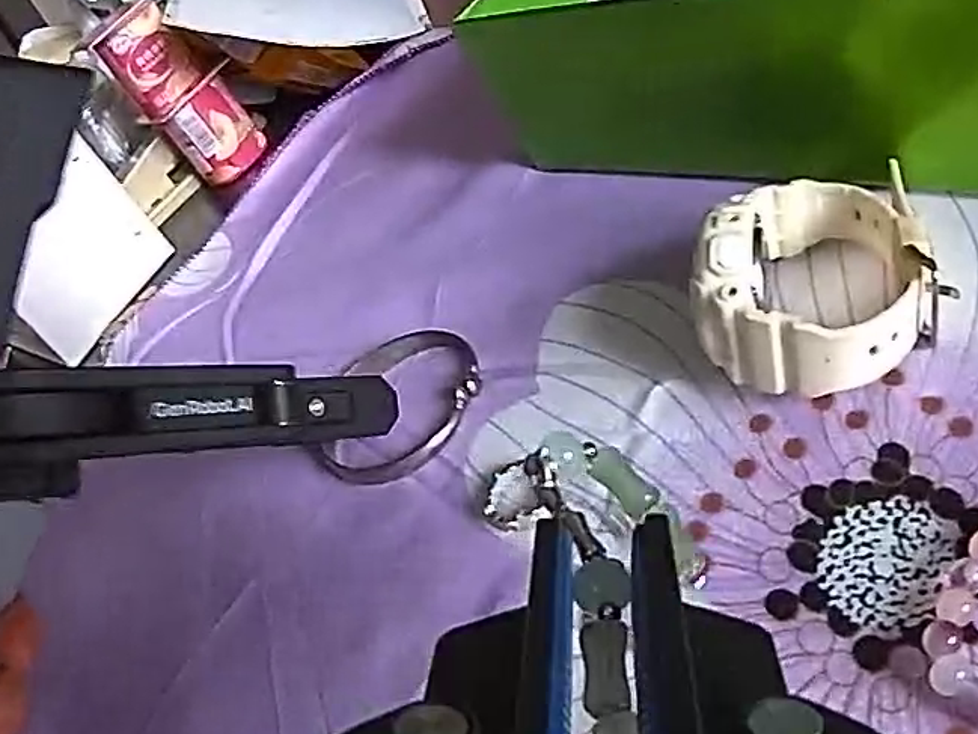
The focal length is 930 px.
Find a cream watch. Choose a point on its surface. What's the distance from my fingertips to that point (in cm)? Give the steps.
Where the fingertips would meet: pixel (615, 565), depth ≈ 12.9 cm
Cream watch: pixel (775, 353), depth ≈ 21.8 cm
Ahead = object depth - fingertip depth = 21.8 - 12.9 = 8.9 cm
Right of the fingertips ≈ 3.9 cm
Down from the fingertips ≈ -2.6 cm
Straight-line distance = sqrt(ahead^2 + right^2 + down^2) = sqrt(8.9^2 + 3.9^2 + (-2.6)^2) = 10.1 cm
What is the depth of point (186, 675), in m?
0.255
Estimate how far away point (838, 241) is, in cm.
26.5
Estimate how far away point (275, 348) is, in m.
0.367
